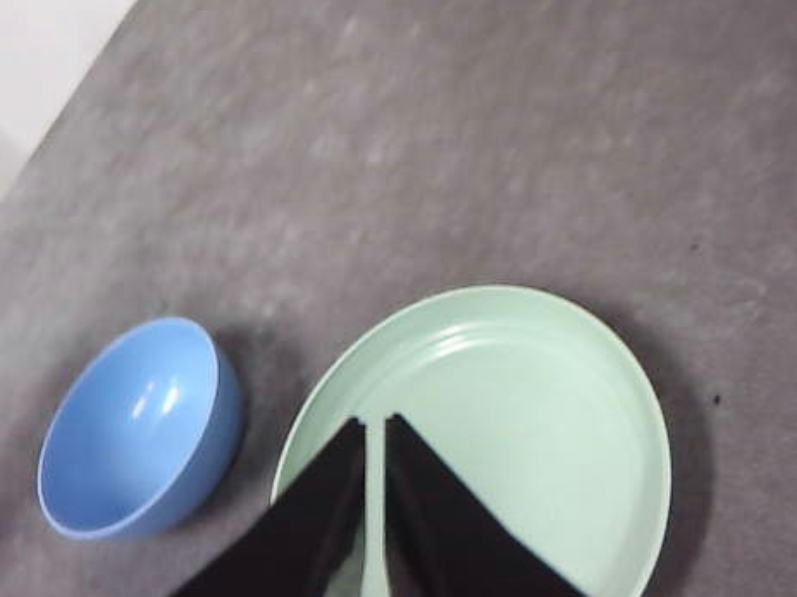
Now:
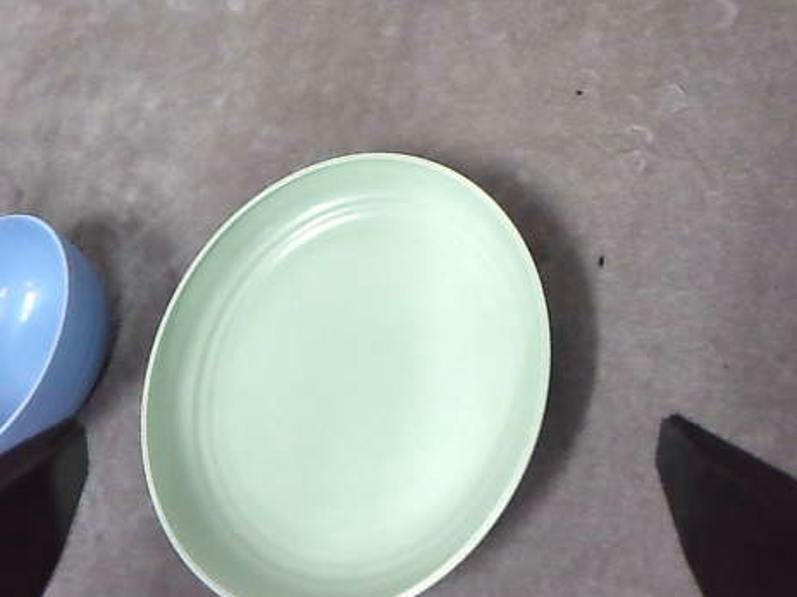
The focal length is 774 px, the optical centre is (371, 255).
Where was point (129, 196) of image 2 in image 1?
[267, 312]
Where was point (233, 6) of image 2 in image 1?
[372, 157]
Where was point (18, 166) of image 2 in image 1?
[166, 280]
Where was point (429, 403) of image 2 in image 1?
[546, 521]
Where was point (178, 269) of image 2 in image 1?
[307, 379]
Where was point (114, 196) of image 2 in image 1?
[252, 311]
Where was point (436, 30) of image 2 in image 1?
[559, 186]
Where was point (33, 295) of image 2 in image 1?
[176, 390]
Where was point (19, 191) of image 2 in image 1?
[165, 302]
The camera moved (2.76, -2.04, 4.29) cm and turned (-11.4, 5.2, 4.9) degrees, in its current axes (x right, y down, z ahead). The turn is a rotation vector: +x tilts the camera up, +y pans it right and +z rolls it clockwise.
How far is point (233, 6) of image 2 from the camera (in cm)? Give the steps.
Same point in image 1: (372, 157)
Lens distortion: small
Corrected for the turn = (372, 157) rotated by (11.4, -5.2, -4.9) degrees = (284, -3)
Parallax in x = 284 − 233 = 51 px
Pixels from centre = 284 − 371 = -87 px
Depth = (focal length × move right − pixels from centre × move ahead) ÷ parallax = (774 × 2.76 − (-87) × 4.29) ÷ 51 = (2136.24 − (-373.23)) ÷ 51 = 2509.47 ÷ 51 = 49.2 cm
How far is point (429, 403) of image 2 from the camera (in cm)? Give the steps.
Same point in image 1: (546, 521)
Lens distortion: small
Corrected for the turn = (546, 521) rotated by (11.4, -5.2, -4.9) degrees = (482, 343)
Parallax in y = 343 − 403 = -60 px
Pixels from centre = 343 − 255 = 88 px
Depth = (focal length × move down − pixels from centre × move ahead) ÷ parallax = (774 × (-2.04) − 88 × 4.29) ÷ (-60) = (-1578.96 − 377.52) ÷ (-60) = -1956.48 ÷ (-60) = 32.6 cm
